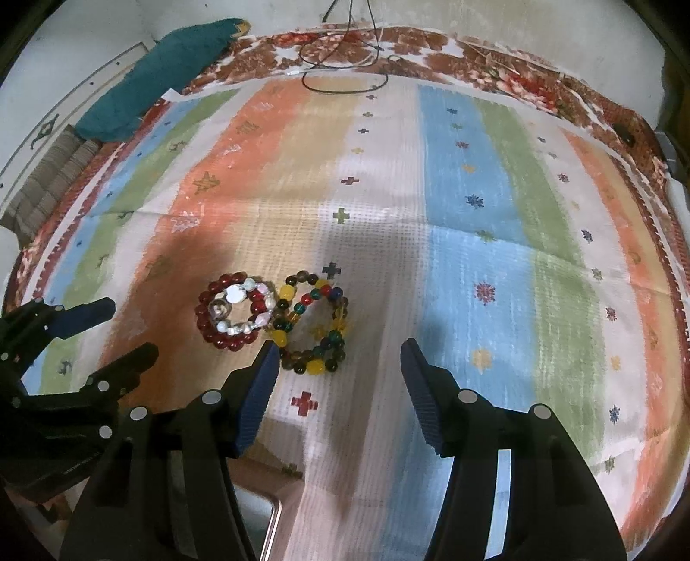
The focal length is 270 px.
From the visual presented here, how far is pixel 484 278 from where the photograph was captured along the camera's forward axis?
0.218 meters

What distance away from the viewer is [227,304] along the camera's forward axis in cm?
22.4

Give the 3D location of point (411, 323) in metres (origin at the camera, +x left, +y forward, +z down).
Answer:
(-0.054, 0.205, 0.032)

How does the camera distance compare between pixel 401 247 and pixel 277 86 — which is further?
pixel 277 86

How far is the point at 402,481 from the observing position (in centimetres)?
14.7

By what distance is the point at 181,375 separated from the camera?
193 mm

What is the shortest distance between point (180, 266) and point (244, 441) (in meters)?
0.235

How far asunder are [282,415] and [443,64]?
2.487 feet

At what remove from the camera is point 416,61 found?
1.521ft

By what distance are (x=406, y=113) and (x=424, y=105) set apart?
5.5 centimetres

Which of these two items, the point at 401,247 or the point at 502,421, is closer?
the point at 502,421

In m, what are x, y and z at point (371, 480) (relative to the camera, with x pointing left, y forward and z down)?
(-0.020, 0.148, 0.139)

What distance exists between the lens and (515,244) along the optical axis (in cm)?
23.2

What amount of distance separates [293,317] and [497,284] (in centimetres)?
18.5

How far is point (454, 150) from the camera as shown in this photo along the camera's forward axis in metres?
0.306

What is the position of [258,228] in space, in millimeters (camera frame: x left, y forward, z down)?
(87, 259, -55)

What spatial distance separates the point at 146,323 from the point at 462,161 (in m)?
0.414

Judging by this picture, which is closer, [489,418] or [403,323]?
[489,418]

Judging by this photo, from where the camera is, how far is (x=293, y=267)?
0.237 metres

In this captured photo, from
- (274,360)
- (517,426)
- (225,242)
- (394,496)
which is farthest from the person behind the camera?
(225,242)

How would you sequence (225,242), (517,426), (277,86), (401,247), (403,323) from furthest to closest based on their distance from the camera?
(277,86) → (225,242) → (401,247) → (403,323) → (517,426)

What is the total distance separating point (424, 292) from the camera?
215 millimetres

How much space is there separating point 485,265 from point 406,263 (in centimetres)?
7.8
